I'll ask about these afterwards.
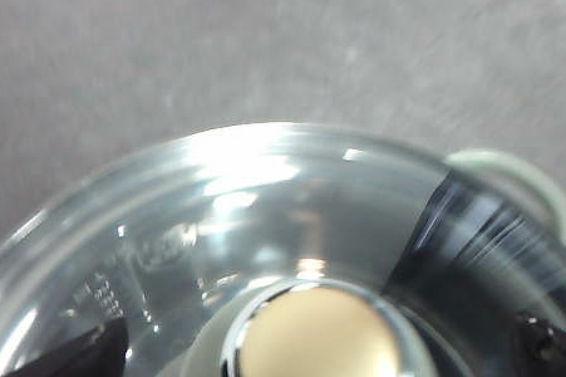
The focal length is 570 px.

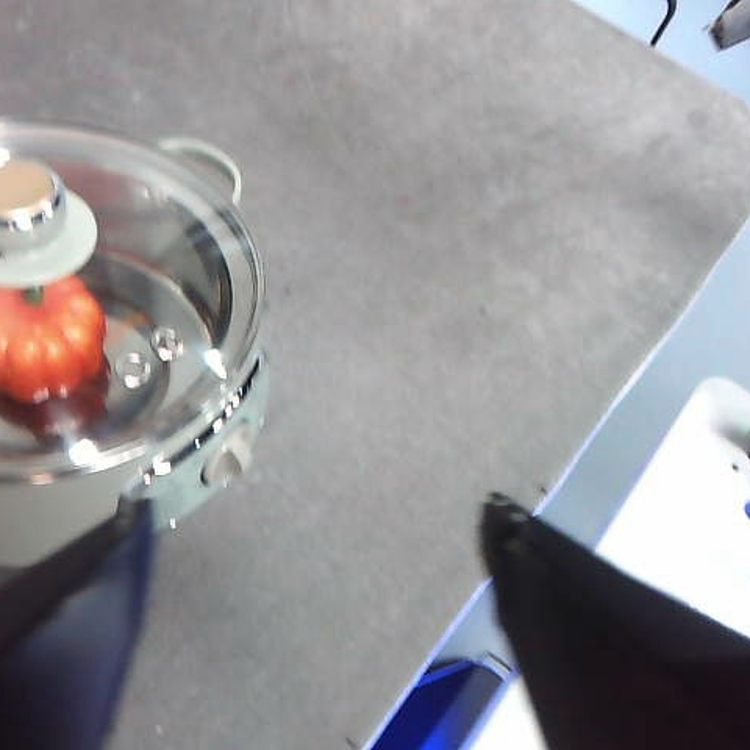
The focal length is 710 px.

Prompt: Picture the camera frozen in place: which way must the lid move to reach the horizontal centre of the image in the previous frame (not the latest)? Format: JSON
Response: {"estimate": "left"}

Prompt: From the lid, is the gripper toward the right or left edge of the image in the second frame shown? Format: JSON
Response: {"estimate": "right"}

